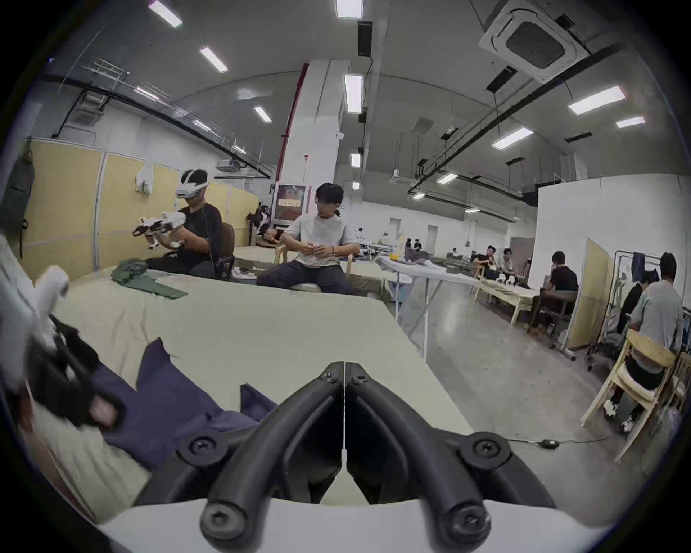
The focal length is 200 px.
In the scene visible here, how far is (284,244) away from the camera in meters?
1.505

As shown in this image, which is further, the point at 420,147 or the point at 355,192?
the point at 355,192

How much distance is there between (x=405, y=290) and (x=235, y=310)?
2312mm

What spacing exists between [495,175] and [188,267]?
1110.3cm

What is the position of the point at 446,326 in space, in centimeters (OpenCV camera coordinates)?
(120.8, 59.5, 222.2)

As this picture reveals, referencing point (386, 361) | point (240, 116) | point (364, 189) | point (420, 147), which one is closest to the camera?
point (386, 361)

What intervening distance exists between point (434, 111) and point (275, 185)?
538.9 centimetres

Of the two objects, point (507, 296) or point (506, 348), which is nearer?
point (506, 348)

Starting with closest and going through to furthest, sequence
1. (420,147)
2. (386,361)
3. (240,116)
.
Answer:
(386,361) < (240,116) < (420,147)

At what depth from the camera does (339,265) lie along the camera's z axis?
1.509 meters

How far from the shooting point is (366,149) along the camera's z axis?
21.741ft

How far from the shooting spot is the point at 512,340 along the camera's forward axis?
1.829 meters

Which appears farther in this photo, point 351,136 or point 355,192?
point 355,192

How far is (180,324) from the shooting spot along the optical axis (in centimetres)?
51.3

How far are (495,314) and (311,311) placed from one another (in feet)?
10.932

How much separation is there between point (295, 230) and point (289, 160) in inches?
120.23

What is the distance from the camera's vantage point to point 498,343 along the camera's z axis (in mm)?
1775

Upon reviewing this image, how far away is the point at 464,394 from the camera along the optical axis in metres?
1.040

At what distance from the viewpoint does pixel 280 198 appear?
12.101 ft

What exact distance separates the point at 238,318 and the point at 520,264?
10.941m

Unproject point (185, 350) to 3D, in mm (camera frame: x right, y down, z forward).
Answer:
(-421, 194, 409)

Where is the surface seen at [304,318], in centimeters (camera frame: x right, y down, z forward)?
(-15.7, 15.8, 75.4)

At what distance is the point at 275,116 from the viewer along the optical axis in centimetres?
584.0
